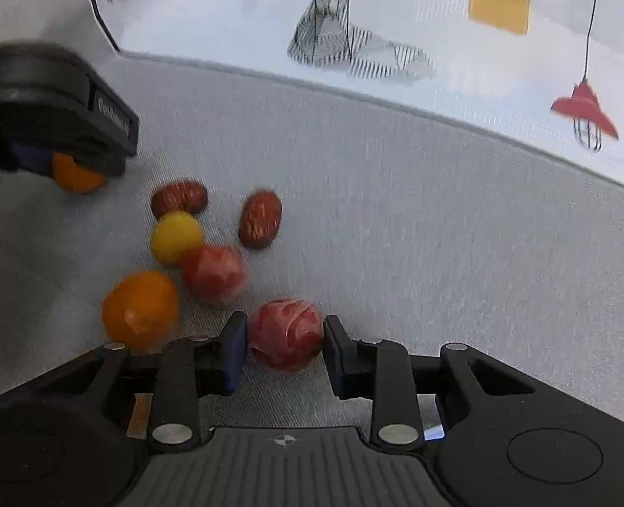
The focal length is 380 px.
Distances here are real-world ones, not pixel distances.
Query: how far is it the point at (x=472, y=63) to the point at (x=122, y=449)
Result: 34.8 cm.
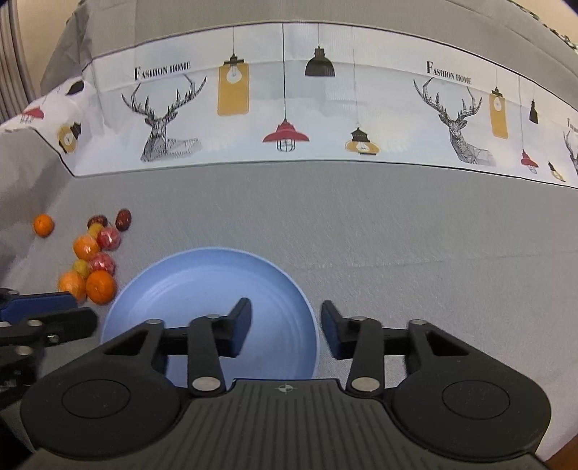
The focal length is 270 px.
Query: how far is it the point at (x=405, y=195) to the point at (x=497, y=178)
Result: 26.7 cm.
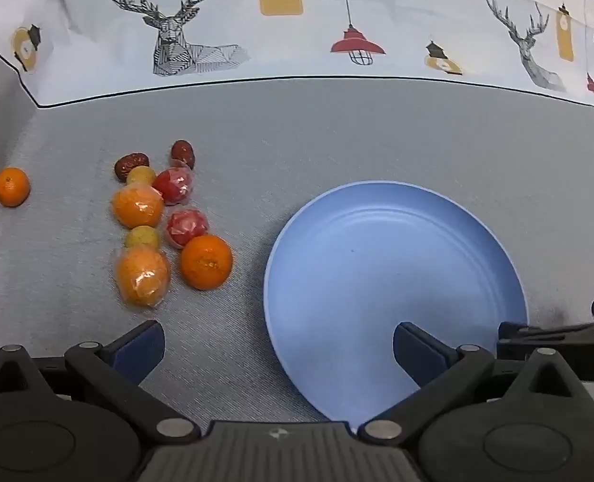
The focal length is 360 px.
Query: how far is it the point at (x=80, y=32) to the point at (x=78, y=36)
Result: 0.7 cm.
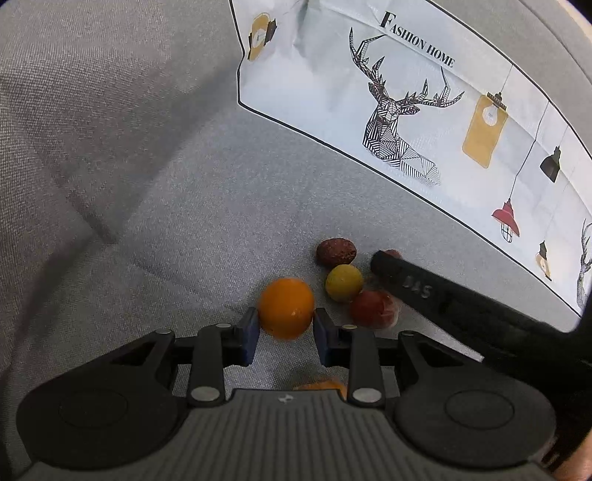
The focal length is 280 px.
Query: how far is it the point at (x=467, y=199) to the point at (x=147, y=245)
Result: 39.6 cm.
